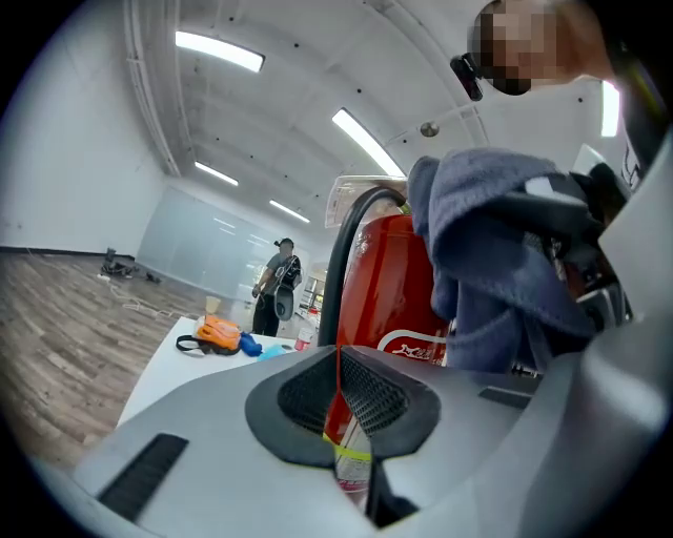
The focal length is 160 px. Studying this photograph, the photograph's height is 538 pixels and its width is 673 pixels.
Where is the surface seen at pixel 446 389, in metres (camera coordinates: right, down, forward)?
(0.045, 0.051, 0.049)

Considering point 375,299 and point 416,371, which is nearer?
point 416,371

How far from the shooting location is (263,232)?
4890 millimetres

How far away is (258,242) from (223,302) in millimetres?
2118

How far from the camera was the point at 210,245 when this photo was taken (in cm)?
378.9

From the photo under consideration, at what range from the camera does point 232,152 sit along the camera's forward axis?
10.566 ft

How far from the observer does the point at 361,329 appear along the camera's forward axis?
129mm

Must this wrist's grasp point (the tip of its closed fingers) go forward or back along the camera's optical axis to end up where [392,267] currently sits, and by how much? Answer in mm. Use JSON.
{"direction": "forward", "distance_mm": 23}

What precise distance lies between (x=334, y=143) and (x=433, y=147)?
1.808m

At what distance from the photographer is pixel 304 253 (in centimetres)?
581.3

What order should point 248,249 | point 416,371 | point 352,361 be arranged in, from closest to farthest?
point 416,371 → point 352,361 → point 248,249

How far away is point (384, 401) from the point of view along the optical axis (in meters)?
0.063

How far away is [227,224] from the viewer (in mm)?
4123

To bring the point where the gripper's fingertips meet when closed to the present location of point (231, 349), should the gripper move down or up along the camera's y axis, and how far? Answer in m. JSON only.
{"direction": "down", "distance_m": 0.228}

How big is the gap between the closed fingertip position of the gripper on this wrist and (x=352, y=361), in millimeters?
20

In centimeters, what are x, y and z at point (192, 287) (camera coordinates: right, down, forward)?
(-394.3, 51.9, 341.6)

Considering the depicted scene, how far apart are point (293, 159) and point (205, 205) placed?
2.940 metres

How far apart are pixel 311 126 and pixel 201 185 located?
3769 millimetres

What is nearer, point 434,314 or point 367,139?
point 434,314

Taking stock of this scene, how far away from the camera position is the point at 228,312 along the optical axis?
392.2cm

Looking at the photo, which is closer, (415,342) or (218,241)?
(415,342)

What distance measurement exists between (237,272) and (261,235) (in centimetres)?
141.3

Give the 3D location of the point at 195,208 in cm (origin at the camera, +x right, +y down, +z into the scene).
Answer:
(-408.8, -171.1, 347.0)

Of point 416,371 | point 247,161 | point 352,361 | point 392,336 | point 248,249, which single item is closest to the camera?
point 416,371

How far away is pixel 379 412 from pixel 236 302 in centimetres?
517.8

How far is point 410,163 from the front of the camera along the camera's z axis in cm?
244.4

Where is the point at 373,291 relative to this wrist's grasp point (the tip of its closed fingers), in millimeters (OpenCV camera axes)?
(23, -33, 24)
